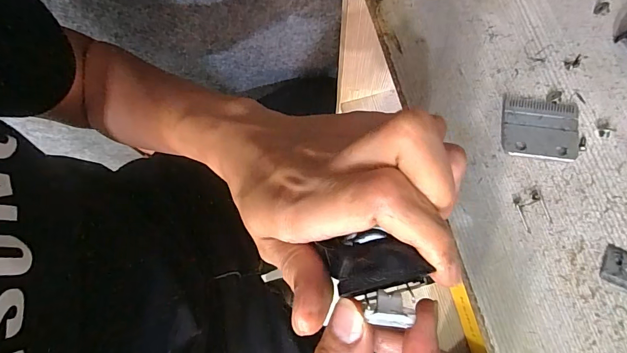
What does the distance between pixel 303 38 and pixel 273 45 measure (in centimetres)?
5.1

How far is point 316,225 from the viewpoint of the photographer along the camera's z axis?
0.153m

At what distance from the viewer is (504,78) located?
25.5 cm

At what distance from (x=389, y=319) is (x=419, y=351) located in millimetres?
15

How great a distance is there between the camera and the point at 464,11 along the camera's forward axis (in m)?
0.270

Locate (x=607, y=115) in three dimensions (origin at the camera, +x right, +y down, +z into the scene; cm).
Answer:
(19.1, -4.0, 24.5)

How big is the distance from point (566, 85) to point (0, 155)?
380 millimetres

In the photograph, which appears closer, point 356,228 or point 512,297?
point 356,228

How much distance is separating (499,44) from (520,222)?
0.123 meters

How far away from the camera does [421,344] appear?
0.139 meters

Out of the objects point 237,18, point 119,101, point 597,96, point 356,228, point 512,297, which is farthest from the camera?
point 237,18

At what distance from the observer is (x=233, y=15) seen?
0.527 m

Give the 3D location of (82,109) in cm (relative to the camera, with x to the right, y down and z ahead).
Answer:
(-21.9, -6.4, 35.7)

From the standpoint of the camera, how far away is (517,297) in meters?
0.222

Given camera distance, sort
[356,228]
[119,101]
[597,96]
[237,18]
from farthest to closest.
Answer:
[237,18], [119,101], [597,96], [356,228]

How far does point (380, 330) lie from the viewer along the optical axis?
6.23 inches

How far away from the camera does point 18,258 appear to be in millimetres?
237

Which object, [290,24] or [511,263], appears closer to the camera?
[511,263]

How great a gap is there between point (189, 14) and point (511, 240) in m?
0.470

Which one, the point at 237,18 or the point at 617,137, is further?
the point at 237,18

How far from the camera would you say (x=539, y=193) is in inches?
9.28

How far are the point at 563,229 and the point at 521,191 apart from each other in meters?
0.032

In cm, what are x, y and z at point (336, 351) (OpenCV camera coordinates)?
(0.9, 6.9, 14.9)
